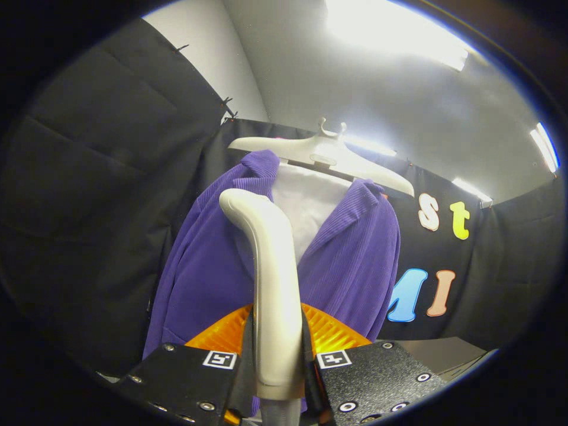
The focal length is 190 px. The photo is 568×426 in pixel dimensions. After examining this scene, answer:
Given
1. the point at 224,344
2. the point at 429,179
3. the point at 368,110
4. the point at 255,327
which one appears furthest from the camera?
the point at 368,110

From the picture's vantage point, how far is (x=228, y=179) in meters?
0.301

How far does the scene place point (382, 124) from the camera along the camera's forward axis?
2.334 m

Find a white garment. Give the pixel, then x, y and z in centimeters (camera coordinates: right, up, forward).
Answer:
(307, 204), at (3.7, 1.6, 30.5)

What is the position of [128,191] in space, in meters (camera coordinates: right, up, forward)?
(-0.609, 0.106, 0.577)

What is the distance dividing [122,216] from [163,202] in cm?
23.4

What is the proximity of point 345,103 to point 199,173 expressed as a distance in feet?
7.926

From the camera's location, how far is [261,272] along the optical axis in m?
0.122

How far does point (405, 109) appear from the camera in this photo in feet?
6.021

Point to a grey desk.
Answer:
(443, 352)

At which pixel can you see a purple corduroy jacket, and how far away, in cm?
(354, 260), 25.2 cm

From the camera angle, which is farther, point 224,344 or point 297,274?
point 297,274

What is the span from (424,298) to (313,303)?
0.837 metres

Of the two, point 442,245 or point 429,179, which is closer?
point 442,245

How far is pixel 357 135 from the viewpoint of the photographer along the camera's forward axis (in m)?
2.831

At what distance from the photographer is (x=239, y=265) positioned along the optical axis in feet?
0.806

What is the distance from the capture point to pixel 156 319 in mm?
232

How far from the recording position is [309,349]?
0.073 meters

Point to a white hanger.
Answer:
[325, 155]

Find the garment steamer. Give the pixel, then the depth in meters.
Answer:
[271,284], 0.114 meters

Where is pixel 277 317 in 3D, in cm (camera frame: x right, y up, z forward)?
(-0.3, -6.9, 9.8)

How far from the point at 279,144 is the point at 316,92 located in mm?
2654
